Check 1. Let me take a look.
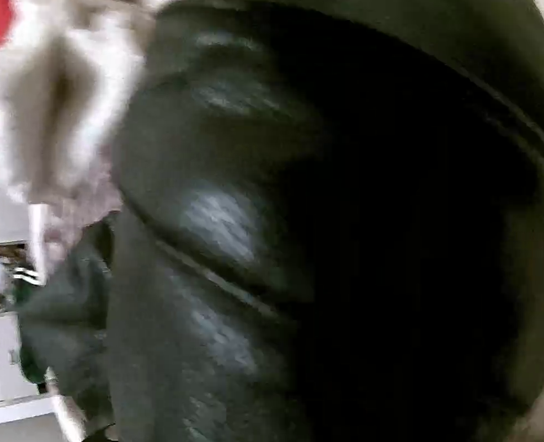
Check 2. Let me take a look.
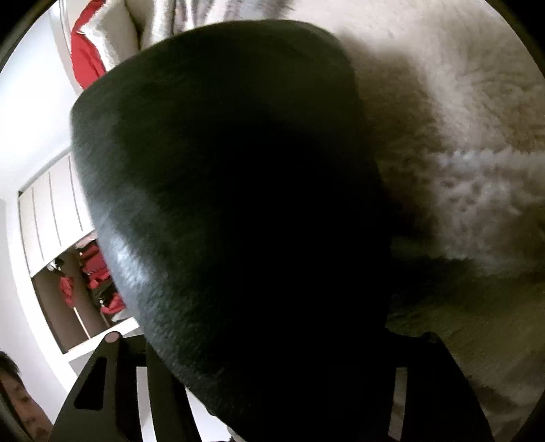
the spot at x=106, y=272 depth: 154.6 cm
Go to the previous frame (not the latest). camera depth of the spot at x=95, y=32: 24.6 cm
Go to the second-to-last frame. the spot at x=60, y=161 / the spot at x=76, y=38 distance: 16.3 cm
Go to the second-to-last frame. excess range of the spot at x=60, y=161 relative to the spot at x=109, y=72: 7.7 cm
